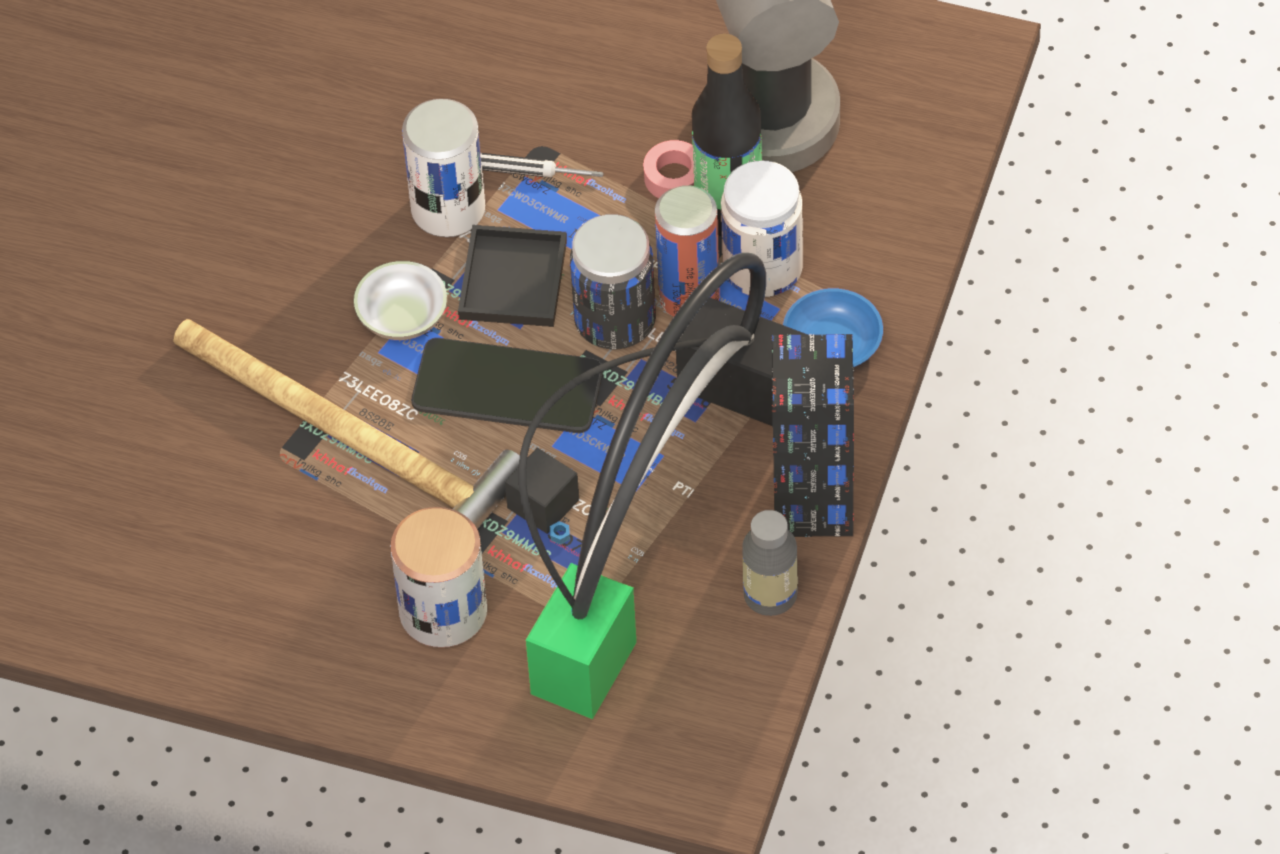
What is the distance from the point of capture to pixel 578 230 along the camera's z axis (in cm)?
440.1

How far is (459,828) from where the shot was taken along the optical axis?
4.949m

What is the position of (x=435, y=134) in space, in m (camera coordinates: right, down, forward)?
(-0.178, -0.254, 4.452)

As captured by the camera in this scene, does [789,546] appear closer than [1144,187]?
Yes

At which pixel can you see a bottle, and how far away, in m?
[769, 565], 4.245 m

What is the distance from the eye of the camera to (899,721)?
16.407ft

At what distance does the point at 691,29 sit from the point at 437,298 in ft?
1.241

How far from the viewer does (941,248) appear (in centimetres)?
451.7

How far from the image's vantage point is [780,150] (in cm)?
454.0

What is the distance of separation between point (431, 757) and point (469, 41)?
0.756 meters

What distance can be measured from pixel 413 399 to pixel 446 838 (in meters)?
0.661

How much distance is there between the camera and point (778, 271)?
445.9cm

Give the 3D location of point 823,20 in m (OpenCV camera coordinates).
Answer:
(0.158, -0.351, 4.418)

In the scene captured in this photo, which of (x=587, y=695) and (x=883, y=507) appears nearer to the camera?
(x=587, y=695)

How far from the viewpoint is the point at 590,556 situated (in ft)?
13.640

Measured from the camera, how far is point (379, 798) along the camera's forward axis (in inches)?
195.69

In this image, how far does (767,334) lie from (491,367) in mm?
250

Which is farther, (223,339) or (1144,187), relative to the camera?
(1144,187)
